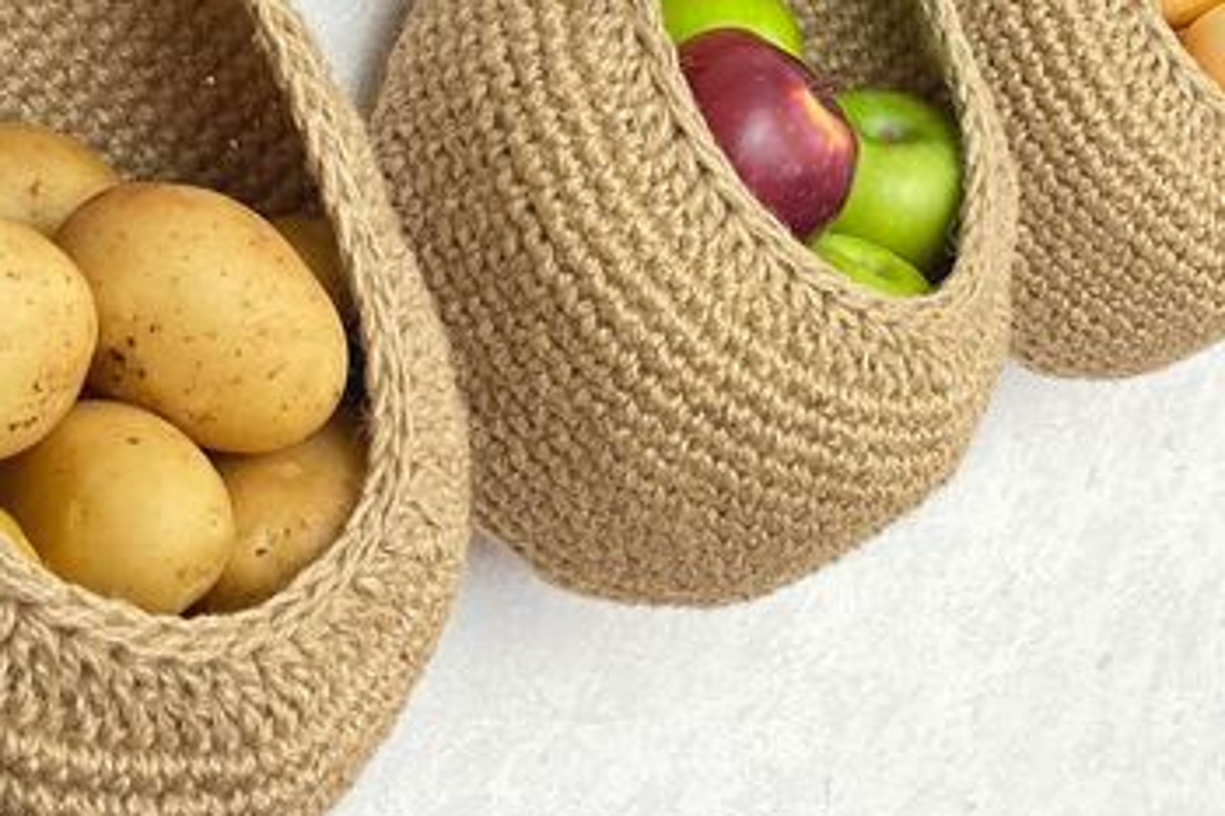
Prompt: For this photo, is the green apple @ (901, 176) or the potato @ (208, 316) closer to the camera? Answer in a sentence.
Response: Of the green apple @ (901, 176) and the potato @ (208, 316), nearest the camera position is the potato.

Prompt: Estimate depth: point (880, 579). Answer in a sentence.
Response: The camera sees point (880, 579) at a depth of 1.66 metres.

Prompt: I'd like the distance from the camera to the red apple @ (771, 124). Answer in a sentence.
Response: The image puts the red apple @ (771, 124) at a depth of 1.36 metres.

